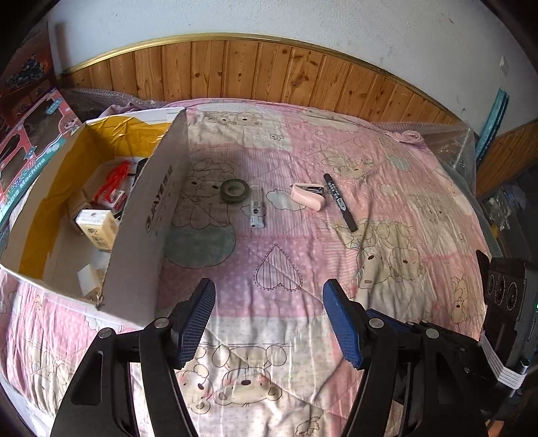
> If you cut the picture in two and binned the half with the part of the box at (x=141, y=219), which half, right or left, did you bin?
(A) left
(B) right
A
> If the camera swivels sideways, in which direction, left or right, does the box at (x=141, y=219) get centred before it is lost?
(A) left
(B) right
A
